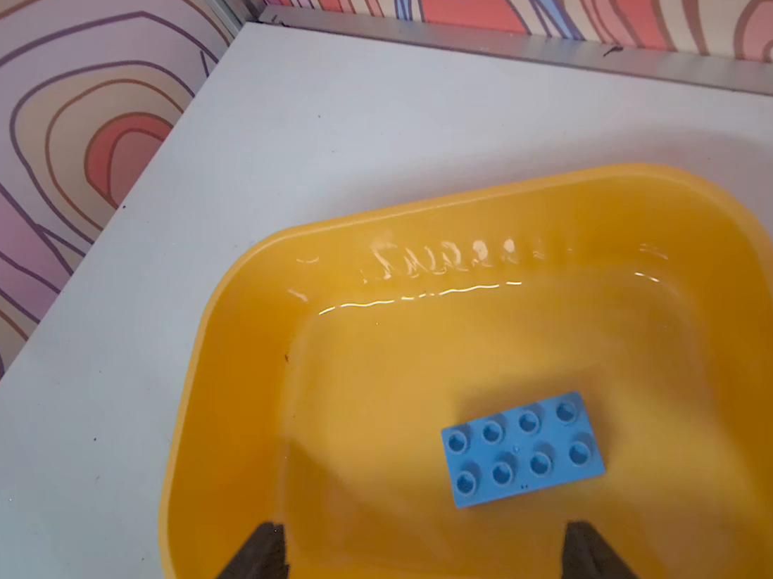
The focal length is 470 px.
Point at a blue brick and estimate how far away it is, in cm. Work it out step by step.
Location: (523, 449)
Endpoints: (447, 467), (593, 432)
Apparent size = √((593 - 447)² + (467 - 432)²) = 150 px
Real size ≈ 6.3 cm
Depth = focal length · real size / apparent size = 470 · 6.3 / 150 = 19.7 cm
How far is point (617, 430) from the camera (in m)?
0.206
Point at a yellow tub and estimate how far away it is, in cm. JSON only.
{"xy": [236, 415], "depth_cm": 24.3}
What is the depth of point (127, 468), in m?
0.307
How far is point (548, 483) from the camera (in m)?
0.192
